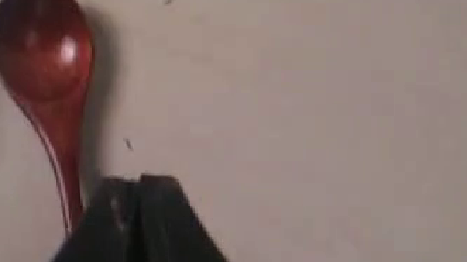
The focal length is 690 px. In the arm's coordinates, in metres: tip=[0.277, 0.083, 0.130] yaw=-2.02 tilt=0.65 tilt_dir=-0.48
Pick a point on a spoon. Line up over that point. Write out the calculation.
Spoon: pixel (40, 35)
Going straight down, the gripper lands at: (120, 239)
Offset right in the picture ≈ -0.035 m
Offset up in the picture ≈ 0.077 m
Picture right, in the arm's axes = (cos(yaw), sin(yaw)) = (cos(-2.02), sin(-2.02)) = (-0.434, -0.901)
Picture up, in the arm's axes = (-sin(yaw), cos(yaw)) = (0.901, -0.434)
Move = offset right × picture right + offset up × picture up = -0.035 × (-0.434, -0.901) + 0.077 × (0.901, -0.434) = (0.085, -0.002) m
Target = tip + move = (0.277, 0.083) + (0.085, -0.002) = (0.362, 0.081) m
Distance to move = √(0.085² + (-0.002)²) = 0.085 m
Lined up already (within 0.02 m)? 0.085 ≥ 0.02, so no
